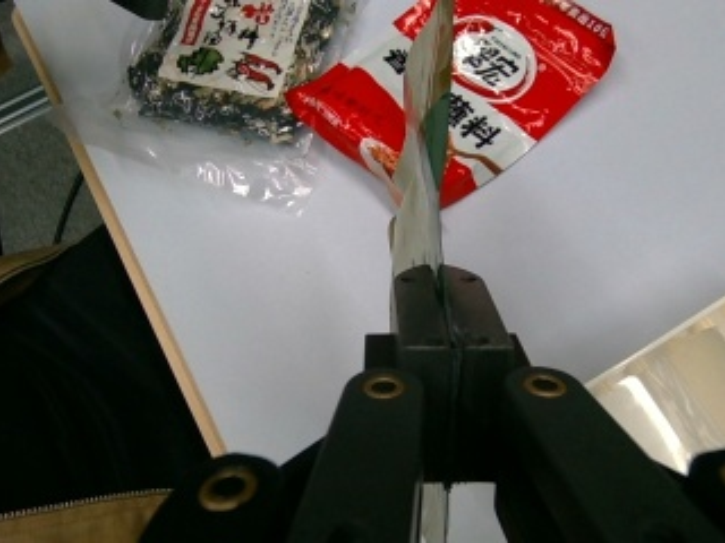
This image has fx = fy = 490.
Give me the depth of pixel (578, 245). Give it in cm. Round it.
33 cm
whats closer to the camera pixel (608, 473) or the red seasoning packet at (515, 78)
pixel (608, 473)
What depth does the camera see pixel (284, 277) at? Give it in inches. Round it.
14 in
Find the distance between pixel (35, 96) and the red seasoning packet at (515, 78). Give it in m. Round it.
1.33 m
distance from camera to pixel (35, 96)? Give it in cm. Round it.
127 cm
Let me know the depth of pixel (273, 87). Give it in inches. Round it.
15 in
